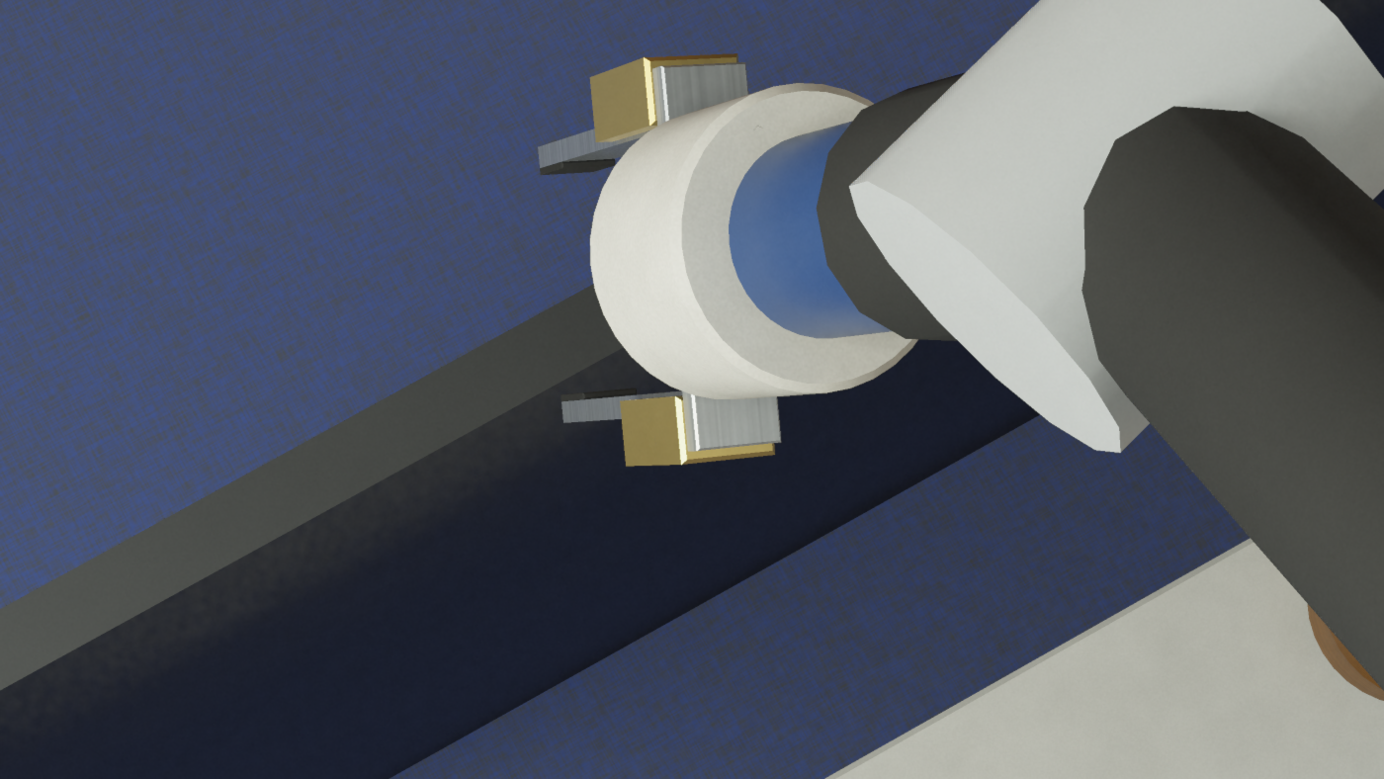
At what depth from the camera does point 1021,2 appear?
185.2cm

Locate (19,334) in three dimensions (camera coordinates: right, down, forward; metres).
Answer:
(-0.425, -0.035, 1.822)

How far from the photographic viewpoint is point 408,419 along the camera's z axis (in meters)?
0.806

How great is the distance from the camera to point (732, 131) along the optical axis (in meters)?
0.594

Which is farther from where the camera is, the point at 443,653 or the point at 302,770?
the point at 302,770

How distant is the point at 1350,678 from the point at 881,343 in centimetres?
49.3

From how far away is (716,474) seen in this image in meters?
1.201

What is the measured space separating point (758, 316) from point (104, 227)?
129.9 cm

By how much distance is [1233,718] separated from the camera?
3.455 ft

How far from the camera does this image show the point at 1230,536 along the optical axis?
5.896ft

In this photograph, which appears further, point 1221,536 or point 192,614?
point 1221,536

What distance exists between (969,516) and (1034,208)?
4.438 feet

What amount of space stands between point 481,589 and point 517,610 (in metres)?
0.137

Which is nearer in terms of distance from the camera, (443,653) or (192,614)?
(192,614)

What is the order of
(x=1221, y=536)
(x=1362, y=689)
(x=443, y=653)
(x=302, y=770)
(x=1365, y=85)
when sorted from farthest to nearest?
(x=1221, y=536)
(x=302, y=770)
(x=443, y=653)
(x=1362, y=689)
(x=1365, y=85)

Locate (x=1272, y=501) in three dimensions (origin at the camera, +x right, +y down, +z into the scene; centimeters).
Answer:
(8.2, 1.6, 40.8)

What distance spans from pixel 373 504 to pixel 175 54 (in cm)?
107.4

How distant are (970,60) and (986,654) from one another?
14.93 inches

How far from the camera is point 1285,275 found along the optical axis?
1.382 feet

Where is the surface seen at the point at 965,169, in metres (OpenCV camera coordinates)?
(0.044, -0.035, 0.463)

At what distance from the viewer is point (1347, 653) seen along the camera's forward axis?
102.4 centimetres

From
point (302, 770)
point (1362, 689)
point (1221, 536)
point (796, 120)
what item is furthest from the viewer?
point (1221, 536)

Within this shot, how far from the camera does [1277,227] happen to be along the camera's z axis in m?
0.429
